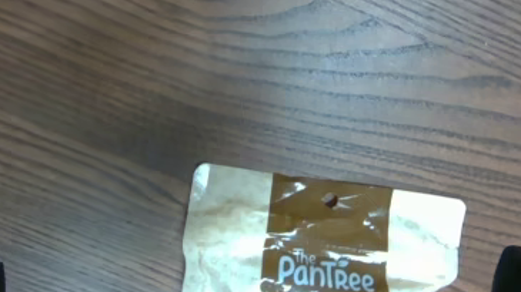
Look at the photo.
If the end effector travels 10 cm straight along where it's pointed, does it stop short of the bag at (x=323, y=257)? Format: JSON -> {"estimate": true}
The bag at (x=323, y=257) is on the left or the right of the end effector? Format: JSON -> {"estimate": "right"}
